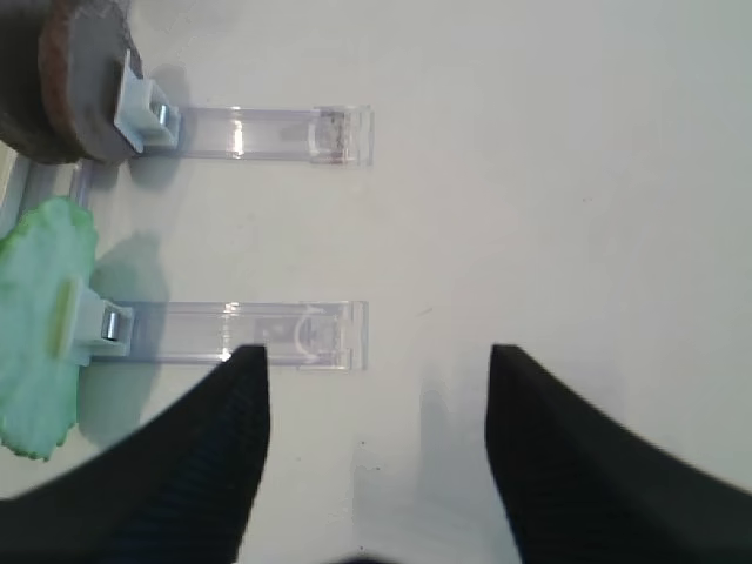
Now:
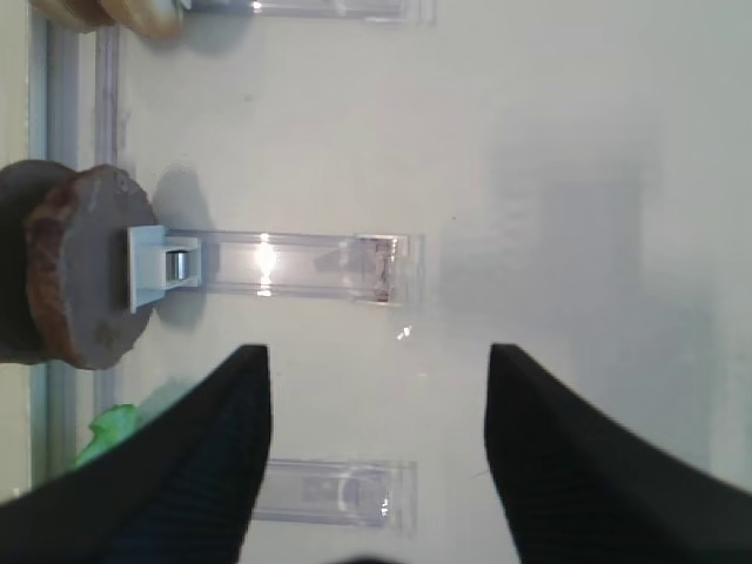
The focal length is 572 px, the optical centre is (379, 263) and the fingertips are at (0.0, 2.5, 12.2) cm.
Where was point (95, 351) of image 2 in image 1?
[82, 121]
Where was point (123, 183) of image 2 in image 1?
[126, 33]
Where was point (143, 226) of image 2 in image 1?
[135, 71]
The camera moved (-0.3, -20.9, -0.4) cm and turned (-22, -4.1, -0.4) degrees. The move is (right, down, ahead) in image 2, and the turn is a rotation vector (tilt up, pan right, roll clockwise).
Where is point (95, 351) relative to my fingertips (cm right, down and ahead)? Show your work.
Match in image 1: (82, 121)
Lens distortion: small
With the camera's turn undone = (82, 121) rotated by (22, 4.1, 0.4) degrees = (83, -142)
Parallax in y = -142 - 351 = -493 px
Pixels from centre = -142 - 263 = -405 px
Depth = (focal length · move down - pixels from centre · move ahead) / parallax = (572 · (-20.9) - (-405) · (-0.4)) / (-493) = (-11954.8 - 162) / (-493) = -12116.8 / (-493) = 24.6 cm
Right of the camera ≈ -12.1 cm
Down from the camera ≈ 3.8 cm
Offset = (right, down, depth) - fingertips = (-12.1, 3.8, 24.6) - (0.0, 2.5, 12.2) = (-12.1, 1.3, 12.4) cm
Between the fingers? no
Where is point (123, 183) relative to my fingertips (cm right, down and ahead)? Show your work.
Match in image 1: (126, 33)
Lens distortion: small
With the camera's turn undone = (126, 33) rotated by (22, 4.1, 0.4) degrees = (114, -275)
Parallax in y = -275 - 183 = -458 px
Pixels from centre = -275 - 263 = -538 px
Depth = (focal length · move down - pixels from centre · move ahead) / parallax = (572 · (-20.9) - (-538) · (-0.4)) / (-458) = (-11954.8 - 215.2) / (-458) = -12170 / (-458) = 26.6 cm
Right of the camera = (x - centre x) · depth / focal length = (123 - 379) · 26.6 / 572 = -11.9 cm
Down from the camera = (y - centre y) · depth / focal length = (183 - 263) · 26.6 / 572 = -3.7 cm
Offset = (right, down, depth) - fingertips = (-11.9, -3.7, 26.6) - (0.0, 2.5, 12.2) = (-11.9, -6.2, 14.4) cm
Between the fingers? no
